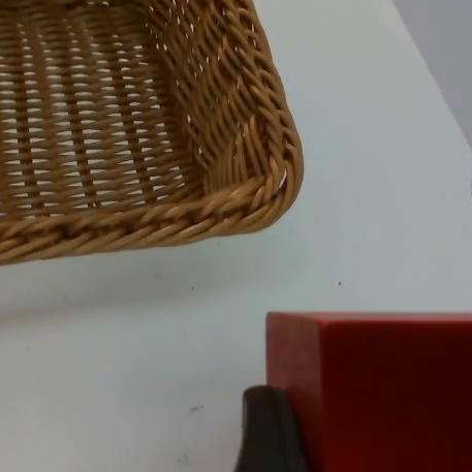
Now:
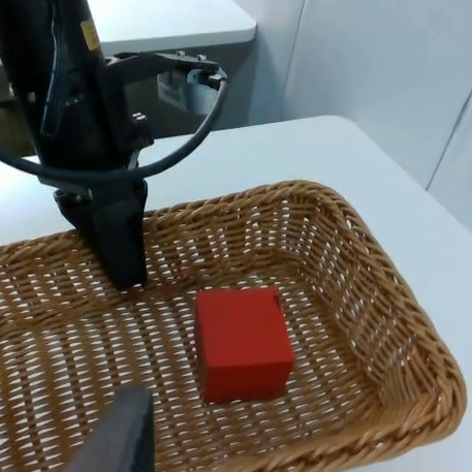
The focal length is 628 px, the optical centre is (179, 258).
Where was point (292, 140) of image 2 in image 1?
out of view
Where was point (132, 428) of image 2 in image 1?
on the gripper
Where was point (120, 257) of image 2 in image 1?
out of view
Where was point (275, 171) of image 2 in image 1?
out of view
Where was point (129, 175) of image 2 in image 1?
moved
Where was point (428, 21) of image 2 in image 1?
out of view
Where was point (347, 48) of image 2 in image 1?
out of view
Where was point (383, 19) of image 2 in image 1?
out of view
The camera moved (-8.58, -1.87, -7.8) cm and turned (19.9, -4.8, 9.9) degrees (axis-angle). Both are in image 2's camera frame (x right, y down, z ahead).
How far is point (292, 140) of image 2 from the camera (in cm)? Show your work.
In image 1: out of view, so can't triangulate
Estimated depth ≈ 95.6 cm
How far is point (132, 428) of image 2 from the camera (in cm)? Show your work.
In image 1: it moves with the camera, so can't triangulate
Estimated depth ≈ 9.6 cm
